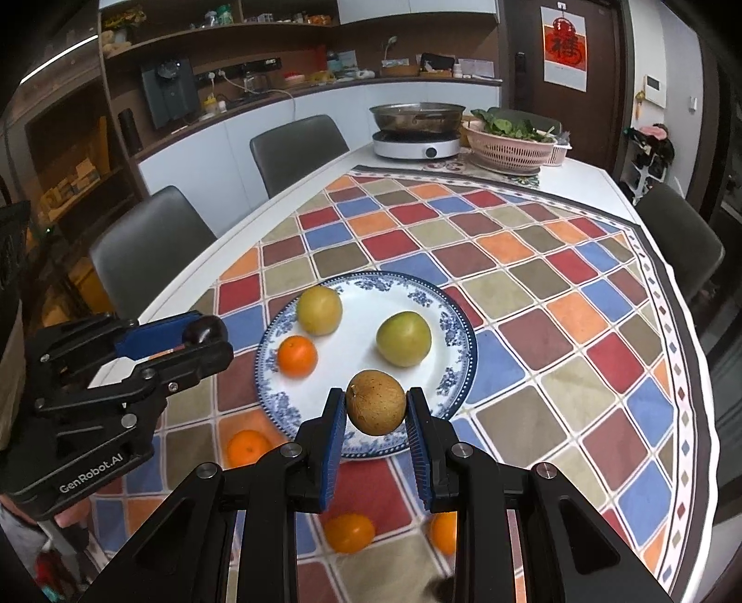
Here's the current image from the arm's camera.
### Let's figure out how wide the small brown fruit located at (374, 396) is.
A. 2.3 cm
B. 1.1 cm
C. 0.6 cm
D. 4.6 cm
A

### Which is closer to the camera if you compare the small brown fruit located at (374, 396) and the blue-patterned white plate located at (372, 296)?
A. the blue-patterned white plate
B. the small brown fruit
B

